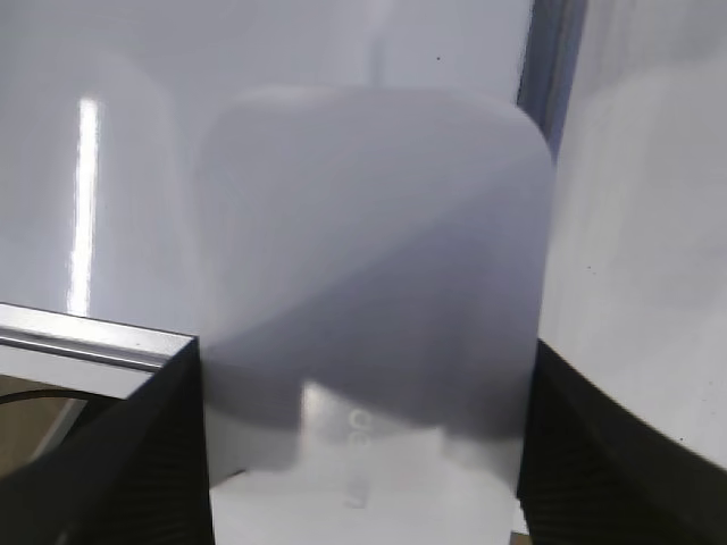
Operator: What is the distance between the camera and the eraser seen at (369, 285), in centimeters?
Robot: 9.9 centimeters
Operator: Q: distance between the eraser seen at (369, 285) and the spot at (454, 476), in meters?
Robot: 0.040 meters
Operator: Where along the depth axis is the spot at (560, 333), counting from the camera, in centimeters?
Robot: 22.9 centimeters
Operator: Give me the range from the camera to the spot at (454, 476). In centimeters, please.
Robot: 10.5 centimeters
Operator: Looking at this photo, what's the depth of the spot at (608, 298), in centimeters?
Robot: 22.4 centimeters
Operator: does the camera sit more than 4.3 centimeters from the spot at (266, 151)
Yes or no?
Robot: yes
